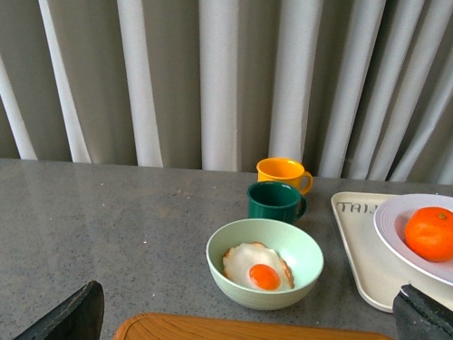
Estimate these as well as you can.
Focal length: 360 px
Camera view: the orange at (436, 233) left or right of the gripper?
right

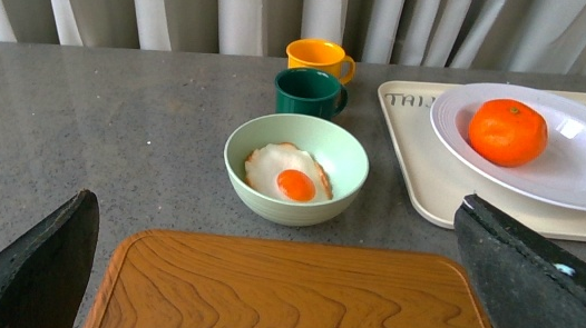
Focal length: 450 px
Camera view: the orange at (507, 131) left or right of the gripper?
right

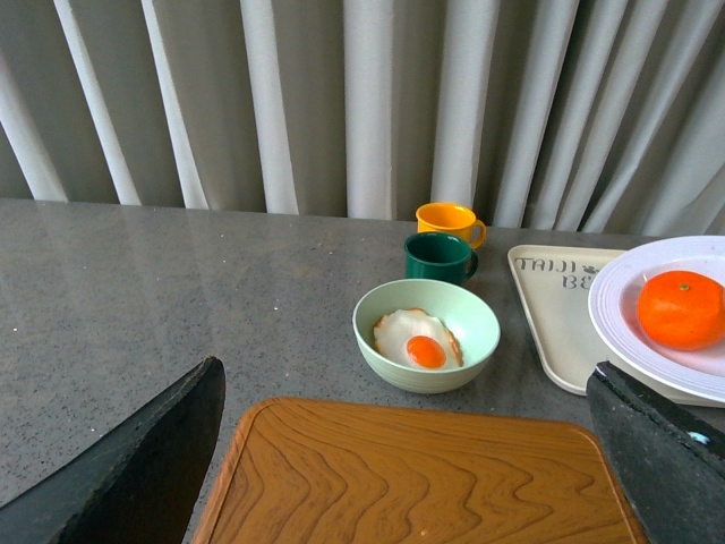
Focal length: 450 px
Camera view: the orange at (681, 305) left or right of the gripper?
right

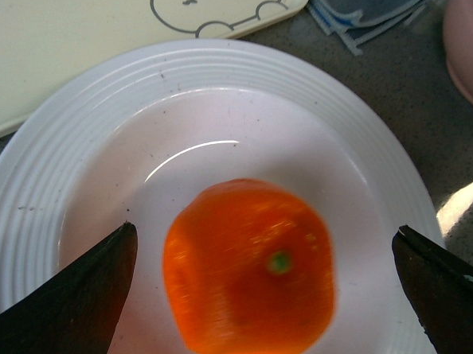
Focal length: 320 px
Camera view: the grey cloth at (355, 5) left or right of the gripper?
right

